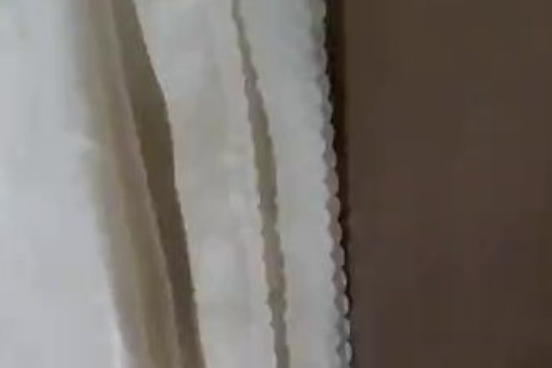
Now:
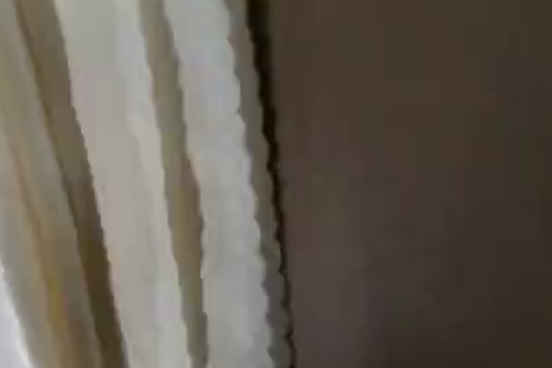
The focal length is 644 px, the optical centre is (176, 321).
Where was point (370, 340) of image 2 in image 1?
out of view
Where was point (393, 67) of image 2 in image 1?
[442, 195]
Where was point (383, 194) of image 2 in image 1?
[430, 275]
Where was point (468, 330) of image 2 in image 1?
[485, 367]
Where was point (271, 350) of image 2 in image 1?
out of view
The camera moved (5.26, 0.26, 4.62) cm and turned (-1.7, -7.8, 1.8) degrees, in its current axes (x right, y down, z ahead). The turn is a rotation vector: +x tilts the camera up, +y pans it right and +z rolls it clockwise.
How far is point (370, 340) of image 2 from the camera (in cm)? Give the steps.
Same point in image 1: out of view, so can't triangulate
Depth by eye ≈ 11.9 cm
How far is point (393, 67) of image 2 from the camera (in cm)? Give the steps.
Same point in image 1: (442, 195)
Lens distortion: small
Without the rotation = (442, 195) rotated by (1.7, 7.8, -1.8) degrees = (549, 155)
Shift in x = 549 − 393 = 156 px
Pixels from centre = 549 − 176 = 373 px
Depth = (focal length × move right − pixels from centre × move ahead) / shift = (644 × 5.26 − 373 × 4.62) / 156 = (3387.44 − 1723.26) / 156 = 1664.18 / 156 = 10.7 cm
